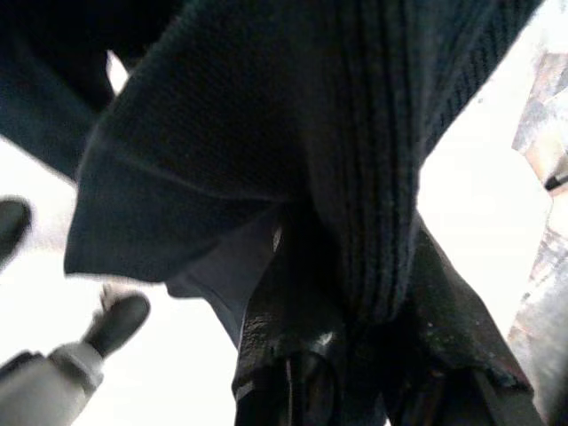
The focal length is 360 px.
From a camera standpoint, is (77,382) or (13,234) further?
(13,234)

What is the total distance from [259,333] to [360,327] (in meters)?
0.017

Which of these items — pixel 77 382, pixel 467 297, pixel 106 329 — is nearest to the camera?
pixel 467 297

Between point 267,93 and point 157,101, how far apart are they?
2.1 centimetres

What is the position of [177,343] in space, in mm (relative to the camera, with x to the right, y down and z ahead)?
(-205, 259, 680)

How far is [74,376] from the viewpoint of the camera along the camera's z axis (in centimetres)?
38.6

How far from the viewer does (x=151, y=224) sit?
0.096 meters

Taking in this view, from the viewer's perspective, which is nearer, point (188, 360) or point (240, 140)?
point (240, 140)

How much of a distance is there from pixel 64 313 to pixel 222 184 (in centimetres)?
71.2

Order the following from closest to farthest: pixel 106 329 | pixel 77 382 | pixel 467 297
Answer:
pixel 467 297 → pixel 77 382 → pixel 106 329

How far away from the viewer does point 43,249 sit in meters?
0.624

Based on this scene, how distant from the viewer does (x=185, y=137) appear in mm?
66

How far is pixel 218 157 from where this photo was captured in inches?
2.66

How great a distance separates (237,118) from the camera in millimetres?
63

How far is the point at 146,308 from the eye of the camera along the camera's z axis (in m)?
0.656

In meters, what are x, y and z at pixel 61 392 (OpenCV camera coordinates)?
(-0.228, 0.189, 0.361)

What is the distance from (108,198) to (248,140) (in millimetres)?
46

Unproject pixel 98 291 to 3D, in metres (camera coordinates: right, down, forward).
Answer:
(-0.344, 0.153, 0.651)

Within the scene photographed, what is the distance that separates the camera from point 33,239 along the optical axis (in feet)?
2.039

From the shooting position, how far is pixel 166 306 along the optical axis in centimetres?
67.6

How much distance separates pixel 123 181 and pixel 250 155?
3.5 cm

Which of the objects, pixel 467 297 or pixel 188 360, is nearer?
pixel 467 297
